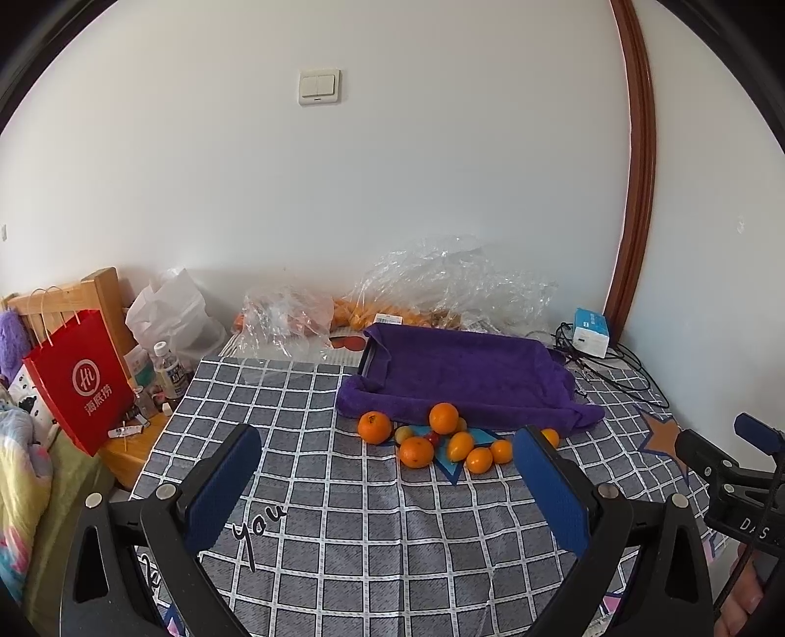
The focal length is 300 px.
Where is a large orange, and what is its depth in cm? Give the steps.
Pixel: (415, 452)
Edges: (405, 465), (426, 440)
Apparent span = √((426 − 405)² + (465 − 440)²) = 33 px
True span ≈ 3.8 cm
Distance = focal length × true span ÷ apparent span = 300 × 3.8 ÷ 33 = 34.5 cm
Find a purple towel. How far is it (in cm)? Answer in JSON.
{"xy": [505, 383], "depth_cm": 47.3}
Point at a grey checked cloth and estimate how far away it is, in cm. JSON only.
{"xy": [363, 545], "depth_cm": 24.5}
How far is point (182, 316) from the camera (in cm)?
54.1
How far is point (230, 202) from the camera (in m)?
0.572
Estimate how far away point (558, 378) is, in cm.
44.2
